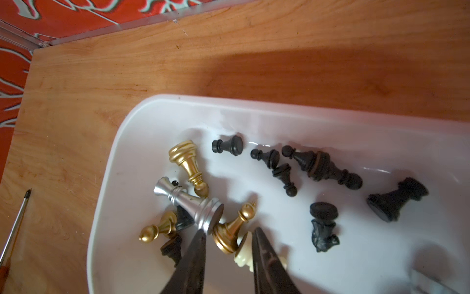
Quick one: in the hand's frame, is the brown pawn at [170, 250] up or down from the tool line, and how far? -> 71 millimeters down
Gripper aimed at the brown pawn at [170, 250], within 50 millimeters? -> no
